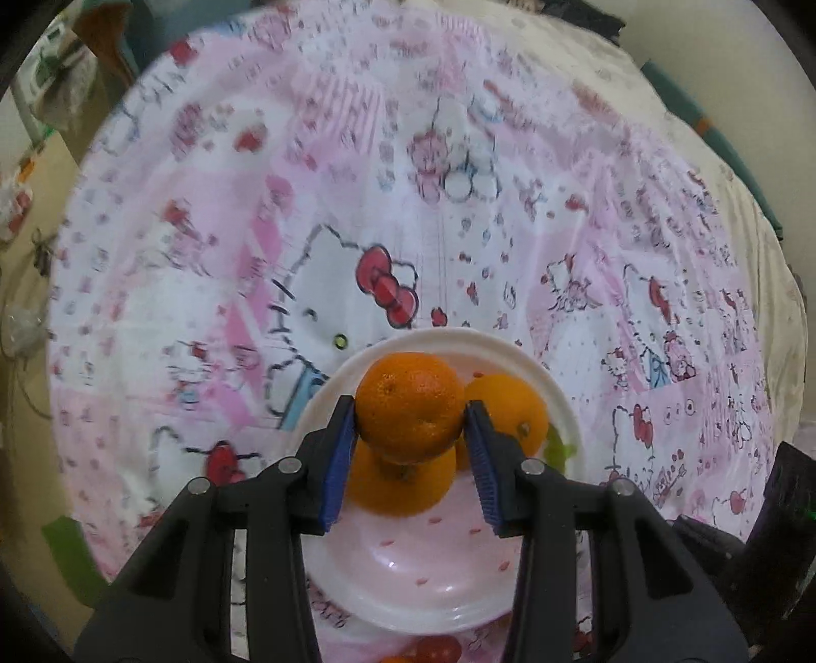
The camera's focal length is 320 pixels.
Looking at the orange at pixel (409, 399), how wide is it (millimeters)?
40 millimetres

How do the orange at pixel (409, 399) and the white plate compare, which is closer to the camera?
The orange

